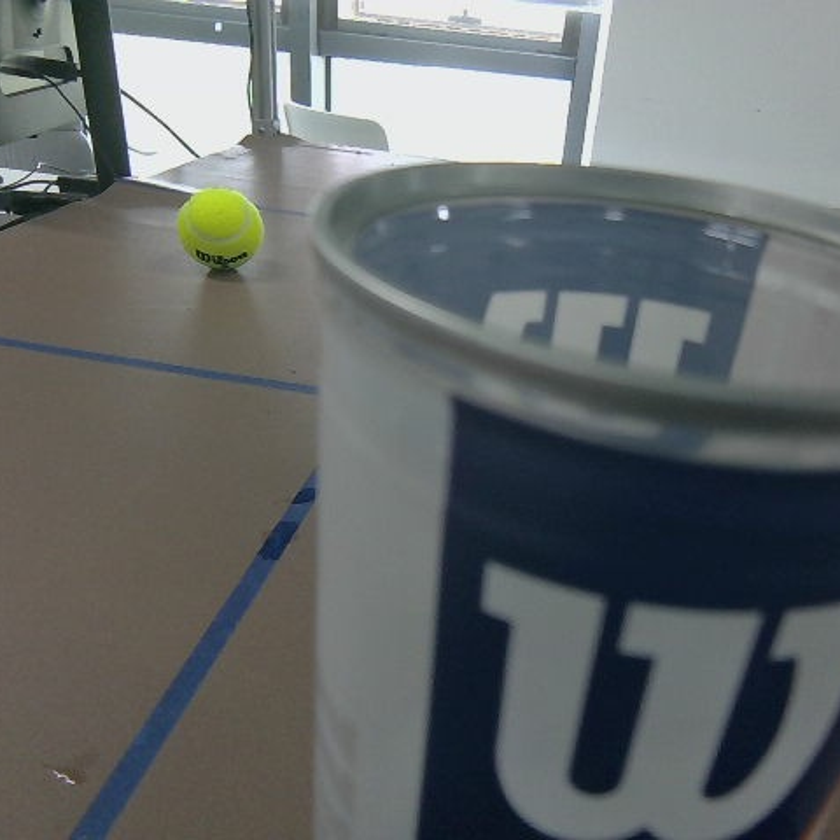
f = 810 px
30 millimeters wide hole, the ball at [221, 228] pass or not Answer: No.
